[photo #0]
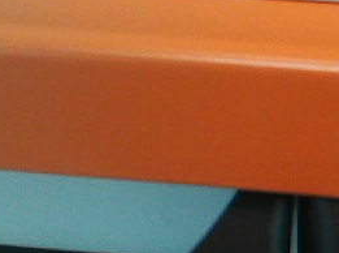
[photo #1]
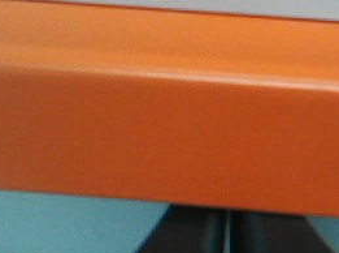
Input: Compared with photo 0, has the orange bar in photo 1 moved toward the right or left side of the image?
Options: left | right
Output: left
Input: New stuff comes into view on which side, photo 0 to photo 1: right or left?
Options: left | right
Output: right
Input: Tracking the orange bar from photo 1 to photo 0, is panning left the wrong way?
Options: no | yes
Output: yes
